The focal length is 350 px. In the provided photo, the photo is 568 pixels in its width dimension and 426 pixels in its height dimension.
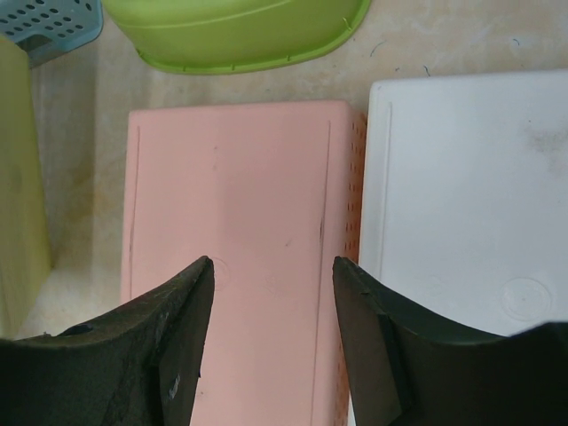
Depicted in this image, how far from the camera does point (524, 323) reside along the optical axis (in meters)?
0.198

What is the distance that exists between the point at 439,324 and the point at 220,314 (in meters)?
0.212

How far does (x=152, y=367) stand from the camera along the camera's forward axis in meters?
0.076

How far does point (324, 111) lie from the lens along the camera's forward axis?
0.789ft

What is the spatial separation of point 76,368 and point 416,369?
0.055 meters

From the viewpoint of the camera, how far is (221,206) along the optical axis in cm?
26.6

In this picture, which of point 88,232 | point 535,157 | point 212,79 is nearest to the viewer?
point 535,157

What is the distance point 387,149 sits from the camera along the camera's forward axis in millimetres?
224

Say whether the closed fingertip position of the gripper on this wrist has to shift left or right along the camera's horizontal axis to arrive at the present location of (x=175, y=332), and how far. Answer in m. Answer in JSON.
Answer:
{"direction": "left", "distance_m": 0.025}

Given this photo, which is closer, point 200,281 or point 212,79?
point 200,281

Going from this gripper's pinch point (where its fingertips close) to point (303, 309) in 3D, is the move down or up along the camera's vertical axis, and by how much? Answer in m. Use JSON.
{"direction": "down", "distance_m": 0.045}

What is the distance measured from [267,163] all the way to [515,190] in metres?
0.158

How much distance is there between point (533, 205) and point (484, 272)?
4.7 centimetres

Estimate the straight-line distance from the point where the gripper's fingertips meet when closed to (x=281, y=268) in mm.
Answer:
102

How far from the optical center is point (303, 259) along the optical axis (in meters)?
0.244

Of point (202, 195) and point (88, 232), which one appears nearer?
point (202, 195)

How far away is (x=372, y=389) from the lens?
0.300 feet

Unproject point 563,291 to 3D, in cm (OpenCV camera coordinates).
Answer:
(15.6, 4.2, 19.2)

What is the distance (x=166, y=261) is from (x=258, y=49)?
209 millimetres

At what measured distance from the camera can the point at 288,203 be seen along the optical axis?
24.8 centimetres

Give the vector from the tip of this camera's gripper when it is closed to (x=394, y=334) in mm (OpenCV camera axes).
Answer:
(28, 6, -74)

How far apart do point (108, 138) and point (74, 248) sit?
0.472 feet

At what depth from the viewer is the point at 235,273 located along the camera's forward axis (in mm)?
262

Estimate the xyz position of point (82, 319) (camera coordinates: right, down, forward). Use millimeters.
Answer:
(-250, 128, 429)

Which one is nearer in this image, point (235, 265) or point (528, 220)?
point (528, 220)

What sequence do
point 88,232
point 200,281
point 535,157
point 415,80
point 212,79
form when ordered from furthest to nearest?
point 88,232 → point 212,79 → point 415,80 → point 535,157 → point 200,281

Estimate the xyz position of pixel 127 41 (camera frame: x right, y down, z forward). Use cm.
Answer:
(-18.5, -20.6, 40.6)
